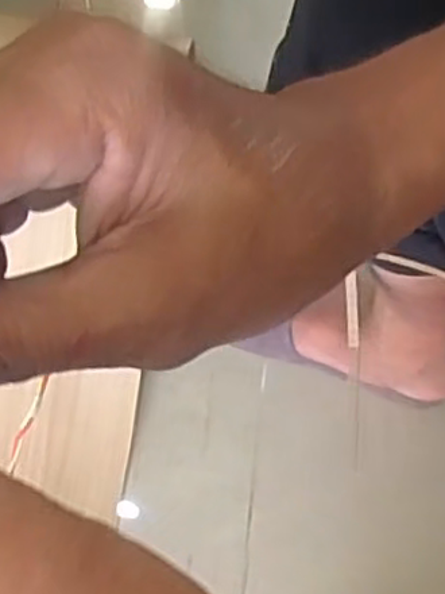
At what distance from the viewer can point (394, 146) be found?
0.212m

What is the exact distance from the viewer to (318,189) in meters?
0.192

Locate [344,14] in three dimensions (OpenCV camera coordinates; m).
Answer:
(0.047, -0.110, 0.333)

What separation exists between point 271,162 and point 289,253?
0.021m

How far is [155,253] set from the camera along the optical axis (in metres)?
0.178

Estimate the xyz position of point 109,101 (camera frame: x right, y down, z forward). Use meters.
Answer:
(-0.022, -0.038, 0.161)

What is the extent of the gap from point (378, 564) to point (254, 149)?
620mm

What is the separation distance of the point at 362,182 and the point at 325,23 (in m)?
0.159

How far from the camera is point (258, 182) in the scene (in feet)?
0.594

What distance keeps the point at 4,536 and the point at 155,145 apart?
0.079m

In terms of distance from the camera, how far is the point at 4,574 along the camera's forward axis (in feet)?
0.435

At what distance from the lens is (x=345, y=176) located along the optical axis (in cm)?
19.9

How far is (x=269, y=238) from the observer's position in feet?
0.612

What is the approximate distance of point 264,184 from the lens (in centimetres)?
18.2

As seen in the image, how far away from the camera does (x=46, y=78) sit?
15.8 centimetres

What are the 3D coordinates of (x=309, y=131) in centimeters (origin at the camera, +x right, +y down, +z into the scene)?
(2.0, -3.9, 20.0)
